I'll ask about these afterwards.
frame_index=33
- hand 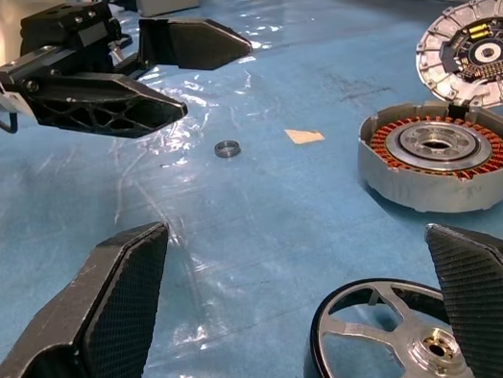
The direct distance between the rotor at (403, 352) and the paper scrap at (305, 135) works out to 8.5 in.
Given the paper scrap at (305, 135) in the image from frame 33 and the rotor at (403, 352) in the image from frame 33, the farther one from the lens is the paper scrap.
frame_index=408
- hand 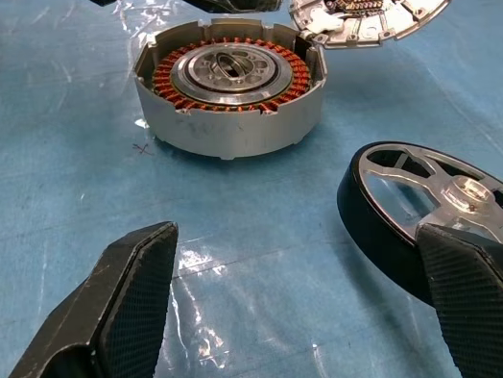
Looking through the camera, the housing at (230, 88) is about 7.0 in away.
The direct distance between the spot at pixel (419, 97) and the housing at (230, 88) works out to 5.0 in.
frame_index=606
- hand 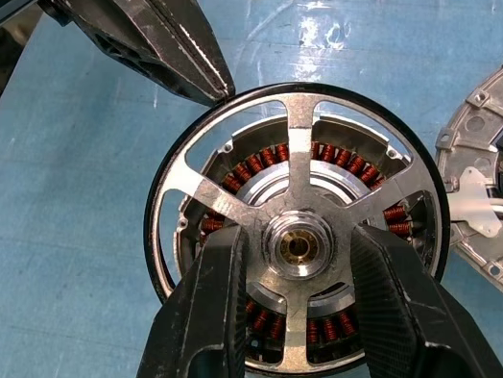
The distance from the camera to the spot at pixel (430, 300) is 2.5 in.
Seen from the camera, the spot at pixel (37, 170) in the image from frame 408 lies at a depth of 7.5 in.
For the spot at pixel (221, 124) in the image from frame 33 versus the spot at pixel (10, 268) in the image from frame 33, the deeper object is the spot at pixel (221, 124) in the image from frame 33.
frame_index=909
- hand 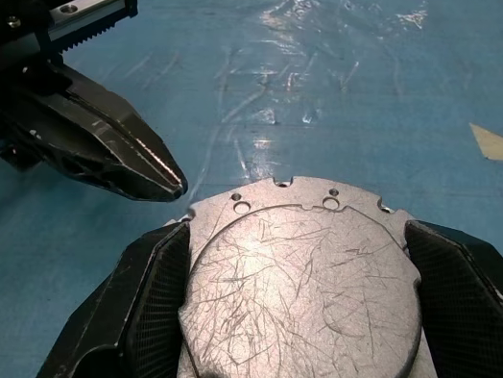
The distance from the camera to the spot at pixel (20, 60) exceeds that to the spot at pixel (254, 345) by 2.6 in.
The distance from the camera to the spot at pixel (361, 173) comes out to 7.4 in.
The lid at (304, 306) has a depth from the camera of 3.0 in.
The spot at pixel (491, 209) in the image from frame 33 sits 8.7 in from the camera.
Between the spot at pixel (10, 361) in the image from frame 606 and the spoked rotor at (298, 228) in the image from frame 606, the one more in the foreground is the spoked rotor at (298, 228) in the image from frame 606.
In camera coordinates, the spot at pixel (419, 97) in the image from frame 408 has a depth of 9.2 in.
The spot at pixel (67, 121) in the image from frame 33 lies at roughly 6.9 in from the camera.
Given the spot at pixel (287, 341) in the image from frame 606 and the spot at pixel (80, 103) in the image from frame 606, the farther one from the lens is the spot at pixel (80, 103) in the image from frame 606.
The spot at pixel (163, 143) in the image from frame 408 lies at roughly 8.0 in from the camera.
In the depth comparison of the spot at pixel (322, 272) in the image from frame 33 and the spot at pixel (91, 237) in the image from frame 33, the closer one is the spot at pixel (322, 272) in the image from frame 33.
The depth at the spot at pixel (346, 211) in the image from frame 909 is 3.8 in.
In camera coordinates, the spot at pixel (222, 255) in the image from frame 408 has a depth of 6.1 in.
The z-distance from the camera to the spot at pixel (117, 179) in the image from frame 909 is 4.9 in.
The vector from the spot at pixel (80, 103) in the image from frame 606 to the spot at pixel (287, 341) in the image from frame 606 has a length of 7.1 in.
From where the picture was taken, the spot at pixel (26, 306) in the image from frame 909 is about 5.8 in away.
